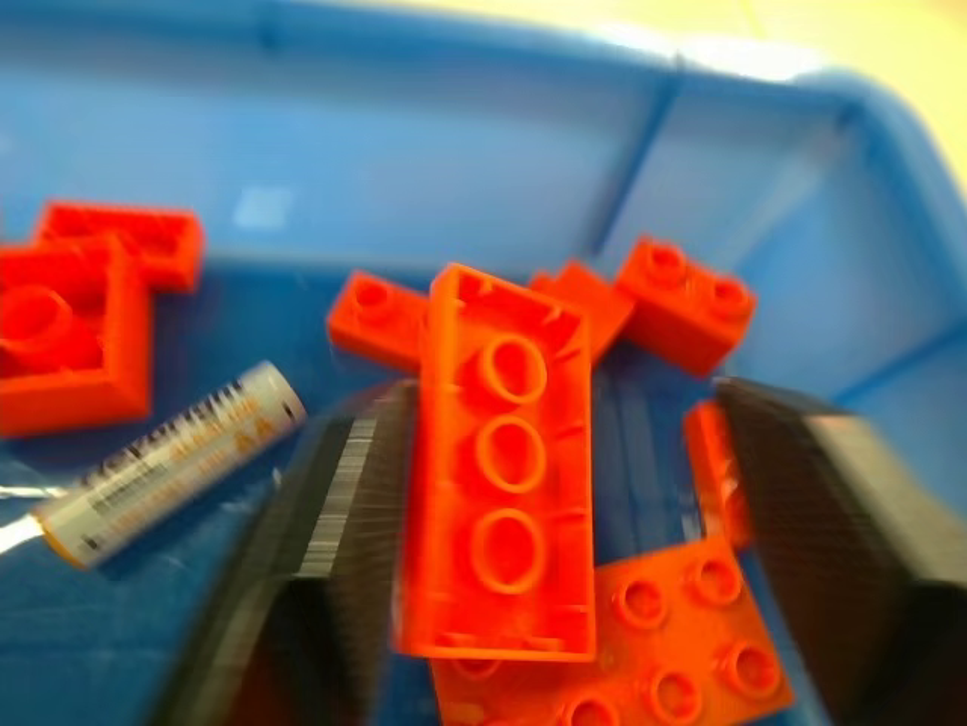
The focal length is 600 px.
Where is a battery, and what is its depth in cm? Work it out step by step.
Location: (166, 462)
Edges: (147, 436), (190, 500)
Apparent span = √((190 - 147)² + (500 - 436)²) = 77 px
Actual span ≈ 1.5 cm
Distance = focal length × actual span / apparent span = 600 × 1.5 / 77 = 11.7 cm
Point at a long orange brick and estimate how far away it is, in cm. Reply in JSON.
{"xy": [508, 468], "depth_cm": 10.1}
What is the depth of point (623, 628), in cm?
10.4
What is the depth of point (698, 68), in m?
0.119
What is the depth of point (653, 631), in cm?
10.5
